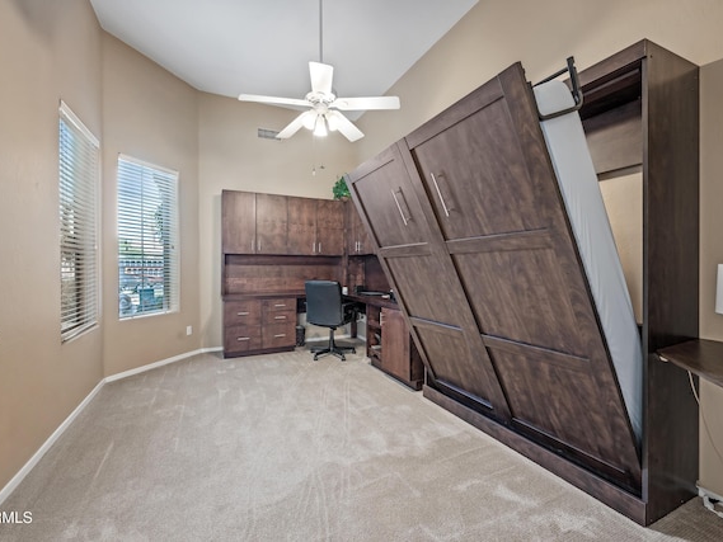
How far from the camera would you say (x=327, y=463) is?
198cm

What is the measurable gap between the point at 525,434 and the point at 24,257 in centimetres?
330

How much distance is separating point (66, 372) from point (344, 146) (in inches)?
179

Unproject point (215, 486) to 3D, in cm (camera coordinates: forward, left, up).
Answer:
(176, 80, -117)

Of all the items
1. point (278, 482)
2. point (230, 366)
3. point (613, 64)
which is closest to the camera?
point (613, 64)

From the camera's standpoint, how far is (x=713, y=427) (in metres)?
1.69

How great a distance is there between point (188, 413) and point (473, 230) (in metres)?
2.58

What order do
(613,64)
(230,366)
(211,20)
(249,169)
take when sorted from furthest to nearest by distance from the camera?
(249,169), (230,366), (211,20), (613,64)

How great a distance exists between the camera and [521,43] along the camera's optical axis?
2594mm

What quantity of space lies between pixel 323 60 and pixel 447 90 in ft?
4.75

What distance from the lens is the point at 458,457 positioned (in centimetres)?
209

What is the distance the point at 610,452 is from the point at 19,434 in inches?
126

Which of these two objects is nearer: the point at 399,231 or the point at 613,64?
the point at 613,64

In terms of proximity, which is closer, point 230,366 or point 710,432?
point 710,432

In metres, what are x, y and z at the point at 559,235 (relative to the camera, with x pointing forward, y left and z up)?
(1.41, -0.82, 0.15)

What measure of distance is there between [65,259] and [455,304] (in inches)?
118

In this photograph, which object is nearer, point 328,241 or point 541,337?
point 541,337

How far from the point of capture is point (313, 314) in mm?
4196

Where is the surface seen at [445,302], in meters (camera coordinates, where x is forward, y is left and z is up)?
(2.24, -0.56, -0.21)

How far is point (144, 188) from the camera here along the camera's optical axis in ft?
12.0

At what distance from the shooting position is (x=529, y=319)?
1753 millimetres

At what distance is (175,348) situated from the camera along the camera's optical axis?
4032 millimetres

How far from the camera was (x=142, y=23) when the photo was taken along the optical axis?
311 cm
